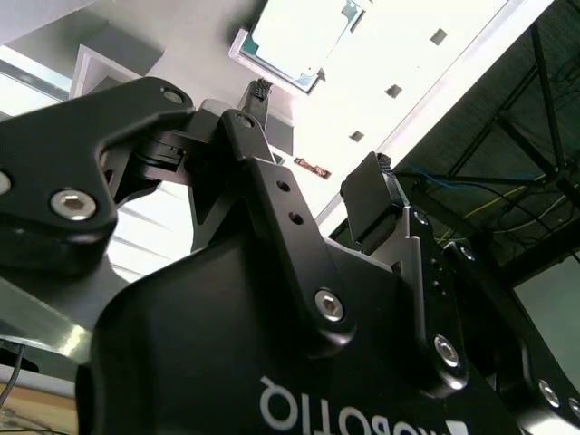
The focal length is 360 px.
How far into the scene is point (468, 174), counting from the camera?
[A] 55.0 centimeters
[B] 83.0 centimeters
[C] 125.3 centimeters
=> C
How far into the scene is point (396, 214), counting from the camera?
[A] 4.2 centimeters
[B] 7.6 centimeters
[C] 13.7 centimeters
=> C
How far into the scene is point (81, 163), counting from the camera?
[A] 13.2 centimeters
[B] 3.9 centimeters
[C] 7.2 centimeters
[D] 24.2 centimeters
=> C
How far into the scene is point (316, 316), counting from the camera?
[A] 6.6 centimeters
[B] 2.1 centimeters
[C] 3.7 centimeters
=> A
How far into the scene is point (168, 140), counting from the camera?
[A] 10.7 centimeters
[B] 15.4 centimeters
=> A
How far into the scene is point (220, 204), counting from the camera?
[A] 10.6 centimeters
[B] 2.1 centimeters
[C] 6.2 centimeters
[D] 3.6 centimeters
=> A
